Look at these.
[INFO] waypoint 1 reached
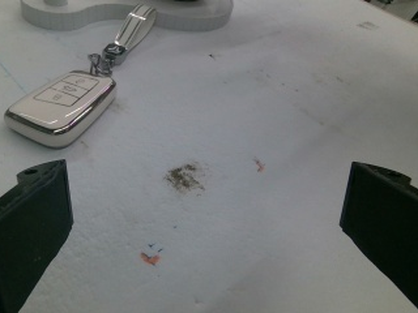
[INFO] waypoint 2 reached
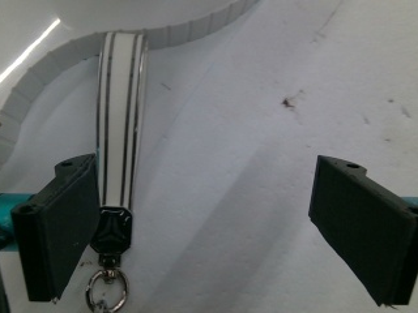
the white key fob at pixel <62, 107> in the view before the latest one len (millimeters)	68
